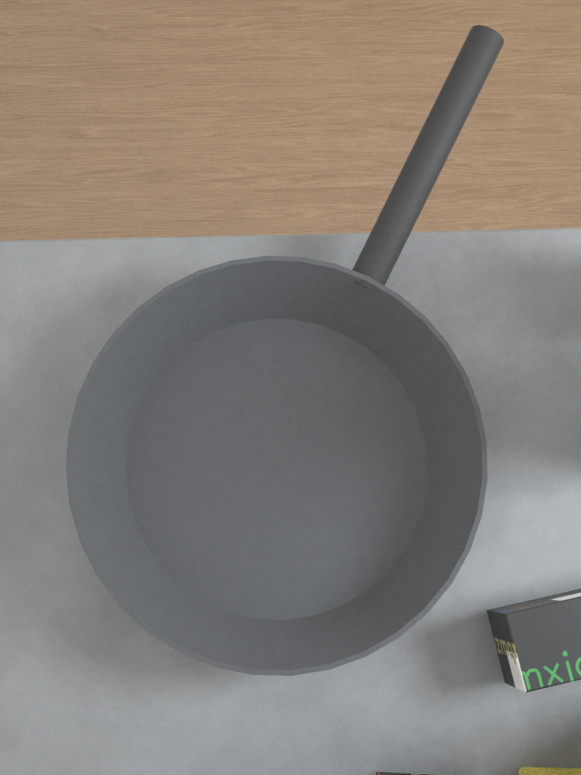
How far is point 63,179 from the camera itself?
158.3 cm

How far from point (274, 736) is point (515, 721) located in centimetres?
14.2

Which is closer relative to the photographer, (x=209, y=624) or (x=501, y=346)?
(x=209, y=624)

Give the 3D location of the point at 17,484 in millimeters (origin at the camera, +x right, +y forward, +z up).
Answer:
(-167, 529, -59)

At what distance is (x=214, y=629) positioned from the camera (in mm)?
493

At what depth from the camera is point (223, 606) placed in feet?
1.69

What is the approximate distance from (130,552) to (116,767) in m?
0.12

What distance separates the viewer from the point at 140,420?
1.756 ft

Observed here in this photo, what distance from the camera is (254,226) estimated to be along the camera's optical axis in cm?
157.4

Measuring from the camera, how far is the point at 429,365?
1.711 feet

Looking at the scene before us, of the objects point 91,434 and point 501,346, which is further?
point 501,346

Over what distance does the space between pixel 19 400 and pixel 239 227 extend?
107.9 centimetres

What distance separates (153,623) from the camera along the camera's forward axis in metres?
0.47

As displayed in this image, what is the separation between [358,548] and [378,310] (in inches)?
5.69

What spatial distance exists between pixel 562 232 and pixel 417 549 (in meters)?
0.23

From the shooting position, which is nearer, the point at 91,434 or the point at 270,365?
the point at 91,434

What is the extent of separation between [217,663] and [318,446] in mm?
143

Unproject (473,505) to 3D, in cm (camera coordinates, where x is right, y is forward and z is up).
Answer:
(10.4, 49.3, -6.7)

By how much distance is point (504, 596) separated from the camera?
20.61 inches

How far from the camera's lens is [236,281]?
0.52 metres

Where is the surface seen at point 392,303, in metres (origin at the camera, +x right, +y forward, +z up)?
(0.061, 0.517, 0.050)
